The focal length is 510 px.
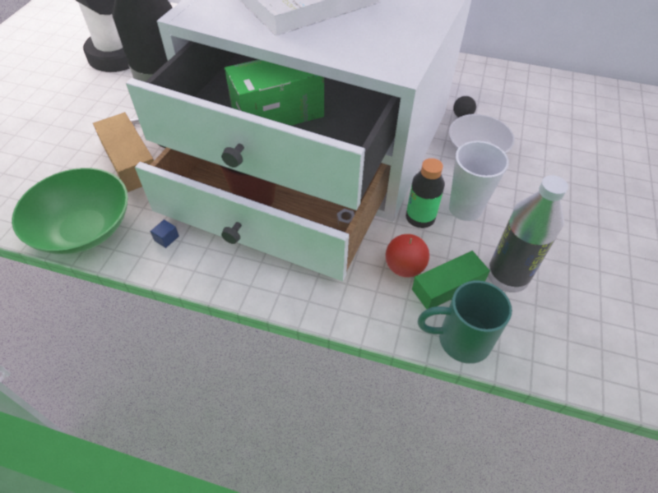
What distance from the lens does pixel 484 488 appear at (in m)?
1.381

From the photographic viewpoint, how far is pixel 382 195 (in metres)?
0.804

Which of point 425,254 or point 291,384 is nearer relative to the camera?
point 425,254

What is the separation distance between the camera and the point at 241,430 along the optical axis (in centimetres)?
146.8

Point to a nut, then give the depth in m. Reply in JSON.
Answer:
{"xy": [345, 214], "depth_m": 0.795}

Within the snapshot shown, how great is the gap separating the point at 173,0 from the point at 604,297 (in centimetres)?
112.9

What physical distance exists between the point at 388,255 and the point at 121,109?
61.2 cm

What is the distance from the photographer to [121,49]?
104.6cm

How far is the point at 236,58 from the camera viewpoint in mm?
855

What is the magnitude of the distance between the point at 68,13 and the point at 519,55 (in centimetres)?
102.6

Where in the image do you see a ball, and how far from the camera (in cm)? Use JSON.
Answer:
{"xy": [464, 106], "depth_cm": 94.6}

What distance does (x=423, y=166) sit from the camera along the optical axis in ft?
2.417

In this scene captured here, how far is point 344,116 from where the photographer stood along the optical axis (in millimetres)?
768

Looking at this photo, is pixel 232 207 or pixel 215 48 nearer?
pixel 232 207

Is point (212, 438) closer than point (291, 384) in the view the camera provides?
Yes

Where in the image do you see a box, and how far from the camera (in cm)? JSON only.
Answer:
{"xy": [123, 148], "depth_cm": 84.8}

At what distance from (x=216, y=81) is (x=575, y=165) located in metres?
0.631

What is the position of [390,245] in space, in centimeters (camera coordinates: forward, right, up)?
(73.5, 8.8, 0.2)

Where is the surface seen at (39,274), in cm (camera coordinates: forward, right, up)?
(178.3, -100.9, -9.9)

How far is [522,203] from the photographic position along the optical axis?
0.650 metres
